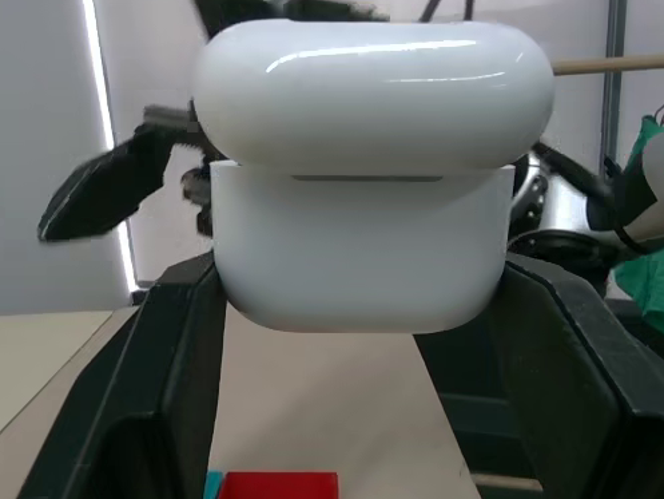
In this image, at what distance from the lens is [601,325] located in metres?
0.07

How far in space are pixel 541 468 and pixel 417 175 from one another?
0.05 m

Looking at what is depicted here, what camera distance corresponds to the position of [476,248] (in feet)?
0.29

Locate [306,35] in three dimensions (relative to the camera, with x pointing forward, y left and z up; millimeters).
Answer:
(72, 4, 30)

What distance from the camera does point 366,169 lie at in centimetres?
7.8

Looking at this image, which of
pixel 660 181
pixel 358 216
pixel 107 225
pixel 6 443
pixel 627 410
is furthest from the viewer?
pixel 6 443

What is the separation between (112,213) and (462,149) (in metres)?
0.15

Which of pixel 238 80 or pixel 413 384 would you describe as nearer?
pixel 238 80

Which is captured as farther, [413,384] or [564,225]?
[413,384]

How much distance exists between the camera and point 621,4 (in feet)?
3.42

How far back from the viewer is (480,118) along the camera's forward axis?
0.234 ft

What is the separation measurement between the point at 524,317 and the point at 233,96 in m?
0.06

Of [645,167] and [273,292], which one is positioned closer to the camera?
[273,292]

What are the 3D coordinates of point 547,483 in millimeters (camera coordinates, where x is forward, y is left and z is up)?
(75, -30, -33)

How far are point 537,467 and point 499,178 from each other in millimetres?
44

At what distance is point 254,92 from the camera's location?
0.07m

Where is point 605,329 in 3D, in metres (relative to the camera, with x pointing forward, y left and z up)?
(0.070, -0.036, -0.011)

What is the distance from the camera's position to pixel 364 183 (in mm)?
84

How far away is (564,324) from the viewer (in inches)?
2.85

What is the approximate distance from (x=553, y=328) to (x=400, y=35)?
0.152 feet

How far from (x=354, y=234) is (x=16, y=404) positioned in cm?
55.6

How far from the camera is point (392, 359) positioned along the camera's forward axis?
0.54m

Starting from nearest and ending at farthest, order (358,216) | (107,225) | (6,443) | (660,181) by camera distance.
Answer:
(358,216) < (107,225) < (660,181) < (6,443)
